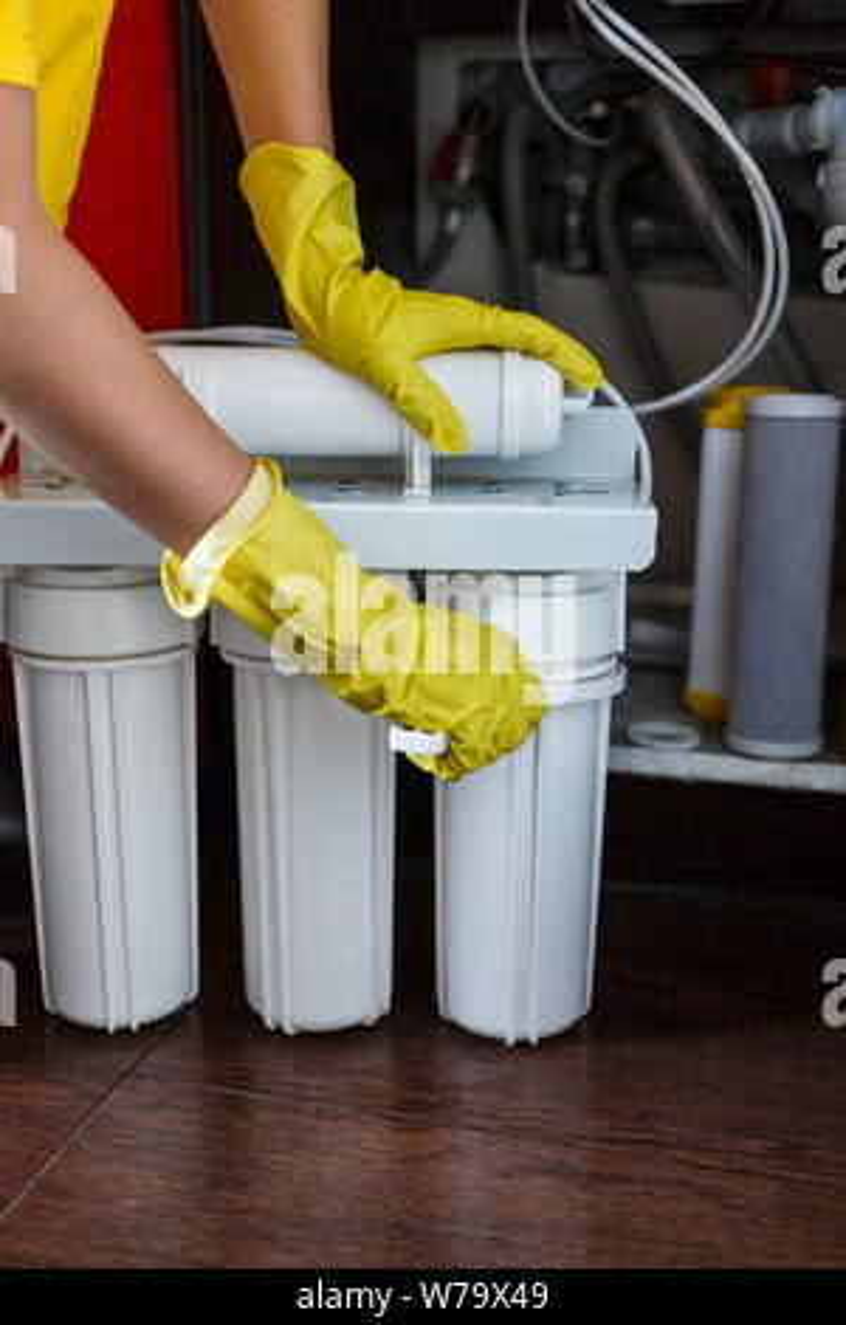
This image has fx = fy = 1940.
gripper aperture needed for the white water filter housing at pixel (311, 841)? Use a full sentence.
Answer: Width-wise, the white water filter housing at pixel (311, 841) comes in at 10 centimeters.
